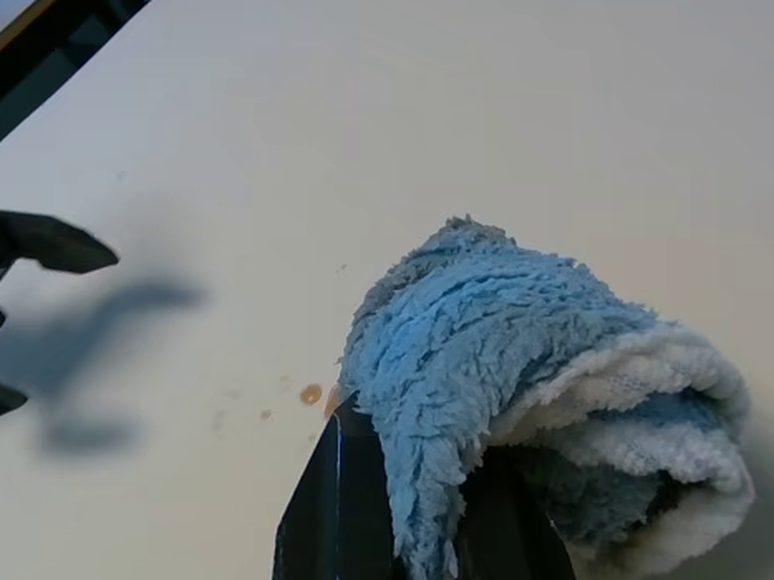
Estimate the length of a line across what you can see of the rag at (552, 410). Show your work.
Real size ≈ 5.5 cm
Endpoints: (385, 455), (730, 364)
Size in the image = √((730 − 385)² + (455 − 364)²) = 357 px
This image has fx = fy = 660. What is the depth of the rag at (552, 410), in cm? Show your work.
Distance from the camera = focal length × real size ÷ size in the image = 660 × 5.5 ÷ 357 = 10.2 cm
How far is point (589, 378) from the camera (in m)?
0.096
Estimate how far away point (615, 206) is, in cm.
23.5
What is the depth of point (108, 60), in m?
0.654
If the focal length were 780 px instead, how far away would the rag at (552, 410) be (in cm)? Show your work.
Distance from the camera = focal length × real size ÷ size in the image = 780 × 5.5 ÷ 357 = 12.0 cm
